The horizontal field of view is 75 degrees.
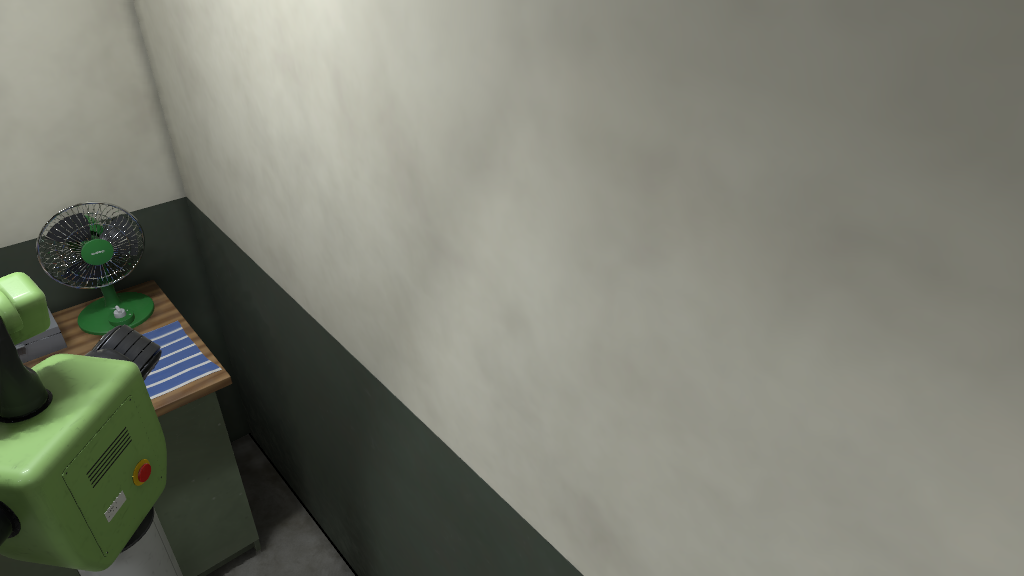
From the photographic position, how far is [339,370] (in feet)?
5.463

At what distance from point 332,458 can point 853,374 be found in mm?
1688

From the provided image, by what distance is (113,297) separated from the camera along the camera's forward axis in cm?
201.7

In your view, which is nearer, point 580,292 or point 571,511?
point 580,292

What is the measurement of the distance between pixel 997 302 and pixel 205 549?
90.40 inches

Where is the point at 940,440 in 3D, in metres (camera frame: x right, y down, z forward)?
(0.365, 0.130, 0.570)

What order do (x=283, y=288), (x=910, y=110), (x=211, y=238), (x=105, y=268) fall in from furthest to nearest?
(x=211, y=238) → (x=105, y=268) → (x=283, y=288) → (x=910, y=110)

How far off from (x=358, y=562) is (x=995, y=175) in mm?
2185

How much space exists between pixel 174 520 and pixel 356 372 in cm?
93.6

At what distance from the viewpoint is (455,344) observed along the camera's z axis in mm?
1162

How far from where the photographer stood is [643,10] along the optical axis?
0.636 metres

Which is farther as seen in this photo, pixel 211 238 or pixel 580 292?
pixel 211 238

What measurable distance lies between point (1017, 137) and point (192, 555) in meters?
2.363

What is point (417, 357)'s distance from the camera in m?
1.298

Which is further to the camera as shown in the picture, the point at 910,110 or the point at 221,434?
the point at 221,434

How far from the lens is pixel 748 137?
0.602 metres

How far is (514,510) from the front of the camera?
1220 mm

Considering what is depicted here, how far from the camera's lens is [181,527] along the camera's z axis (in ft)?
6.732

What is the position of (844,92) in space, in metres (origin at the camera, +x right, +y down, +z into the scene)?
(0.261, -0.154, 0.526)

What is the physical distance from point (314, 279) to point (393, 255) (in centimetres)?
43.3

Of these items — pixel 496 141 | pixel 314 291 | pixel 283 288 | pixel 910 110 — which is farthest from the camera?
pixel 283 288

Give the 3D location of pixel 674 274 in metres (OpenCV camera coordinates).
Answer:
(0.176, -0.015, 0.727)

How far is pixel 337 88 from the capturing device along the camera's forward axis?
1147mm
